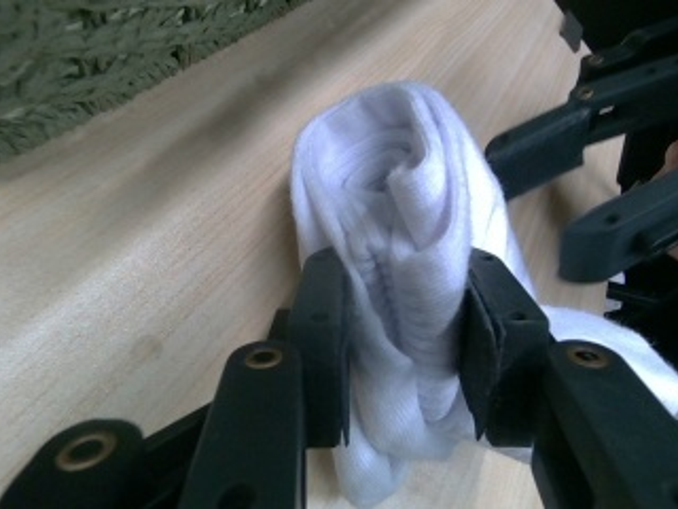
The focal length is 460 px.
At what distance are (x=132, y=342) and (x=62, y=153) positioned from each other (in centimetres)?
4.6

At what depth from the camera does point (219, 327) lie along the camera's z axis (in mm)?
112

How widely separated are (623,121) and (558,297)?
0.280ft

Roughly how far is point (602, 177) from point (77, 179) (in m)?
0.294

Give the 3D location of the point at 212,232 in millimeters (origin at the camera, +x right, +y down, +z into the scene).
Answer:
(-32, -6, 119)

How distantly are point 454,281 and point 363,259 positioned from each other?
18 mm

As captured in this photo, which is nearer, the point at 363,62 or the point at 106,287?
the point at 106,287

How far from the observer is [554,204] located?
0.234 metres

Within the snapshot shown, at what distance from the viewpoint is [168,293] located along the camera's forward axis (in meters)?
0.108

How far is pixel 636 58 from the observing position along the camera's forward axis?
0.506 ft

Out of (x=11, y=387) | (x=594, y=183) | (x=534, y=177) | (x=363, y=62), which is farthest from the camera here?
(x=594, y=183)

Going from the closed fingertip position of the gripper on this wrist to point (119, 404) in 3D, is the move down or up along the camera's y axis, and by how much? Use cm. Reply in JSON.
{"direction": "down", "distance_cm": 2.4}

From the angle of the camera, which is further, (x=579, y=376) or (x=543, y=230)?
(x=543, y=230)

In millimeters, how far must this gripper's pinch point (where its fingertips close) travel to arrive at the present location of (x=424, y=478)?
62

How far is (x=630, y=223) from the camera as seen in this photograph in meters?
0.112

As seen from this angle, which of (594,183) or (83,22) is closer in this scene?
(83,22)

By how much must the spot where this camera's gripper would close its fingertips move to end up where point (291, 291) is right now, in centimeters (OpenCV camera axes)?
(-2.8, 0.4, 1.5)

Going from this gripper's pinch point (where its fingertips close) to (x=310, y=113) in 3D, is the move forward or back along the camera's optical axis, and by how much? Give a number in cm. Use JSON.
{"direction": "forward", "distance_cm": 4.2}

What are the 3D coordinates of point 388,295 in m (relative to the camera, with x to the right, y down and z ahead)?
(0.010, 0.008, 0.088)

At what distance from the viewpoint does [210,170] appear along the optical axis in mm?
125

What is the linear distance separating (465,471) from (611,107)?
0.125 meters

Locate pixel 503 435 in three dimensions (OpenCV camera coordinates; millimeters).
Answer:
(28, 30, 76)

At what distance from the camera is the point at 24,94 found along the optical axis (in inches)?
3.28

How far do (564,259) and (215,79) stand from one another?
11.0 cm

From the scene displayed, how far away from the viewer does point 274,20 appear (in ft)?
0.520

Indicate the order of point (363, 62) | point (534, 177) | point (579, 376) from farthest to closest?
point (363, 62)
point (534, 177)
point (579, 376)

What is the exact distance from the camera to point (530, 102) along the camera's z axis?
0.854ft
